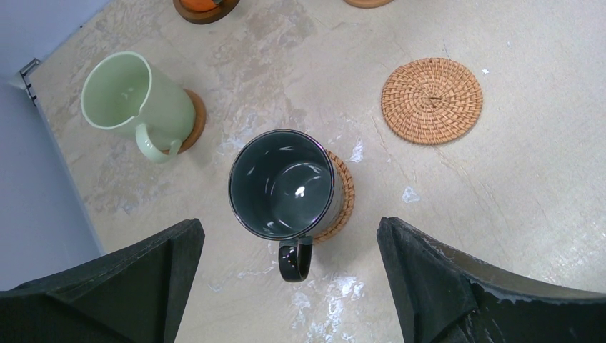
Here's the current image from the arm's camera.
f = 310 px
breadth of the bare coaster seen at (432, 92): 9.9 cm
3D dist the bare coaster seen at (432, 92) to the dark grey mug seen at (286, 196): 18.8 cm
